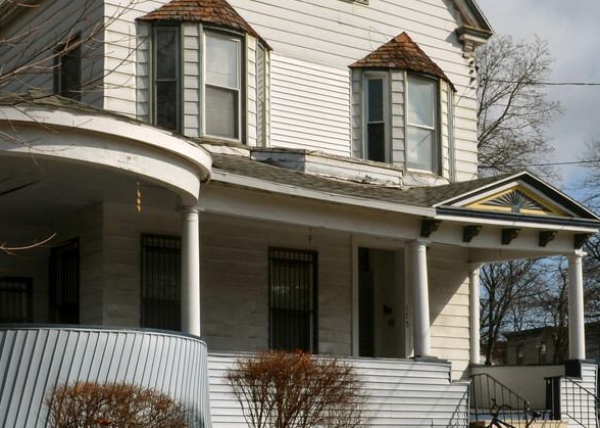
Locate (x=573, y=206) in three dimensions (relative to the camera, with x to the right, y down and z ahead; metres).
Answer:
(4.64, -0.14, 19.86)

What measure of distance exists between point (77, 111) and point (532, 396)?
10845 mm

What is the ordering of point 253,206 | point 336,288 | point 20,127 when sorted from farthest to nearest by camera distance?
point 336,288 → point 253,206 → point 20,127

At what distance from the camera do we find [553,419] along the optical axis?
18366 mm

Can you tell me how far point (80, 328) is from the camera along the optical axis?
1206cm

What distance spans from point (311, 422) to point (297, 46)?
8.57 m

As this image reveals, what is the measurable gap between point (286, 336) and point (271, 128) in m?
3.36

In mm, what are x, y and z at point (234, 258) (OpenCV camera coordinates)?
(-1035, 701, 17993)

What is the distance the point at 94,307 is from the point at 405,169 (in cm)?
640

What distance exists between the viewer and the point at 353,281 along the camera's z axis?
19518 millimetres

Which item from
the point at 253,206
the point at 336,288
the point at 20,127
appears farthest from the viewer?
the point at 336,288

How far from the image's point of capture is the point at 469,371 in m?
21.1

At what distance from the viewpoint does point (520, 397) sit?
1916 centimetres

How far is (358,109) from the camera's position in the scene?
20.0 m

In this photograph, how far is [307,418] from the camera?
12.3m

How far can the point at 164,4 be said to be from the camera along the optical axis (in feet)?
57.0

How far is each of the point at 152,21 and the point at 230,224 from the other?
3356 millimetres

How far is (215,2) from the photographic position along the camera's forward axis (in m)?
17.8

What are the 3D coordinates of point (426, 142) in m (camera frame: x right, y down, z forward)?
(2.25, -1.29, 20.65)

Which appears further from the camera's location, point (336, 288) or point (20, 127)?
point (336, 288)

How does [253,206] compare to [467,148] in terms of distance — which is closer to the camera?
[253,206]

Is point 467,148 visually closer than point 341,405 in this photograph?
No

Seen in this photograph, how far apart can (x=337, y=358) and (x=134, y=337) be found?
4149 mm
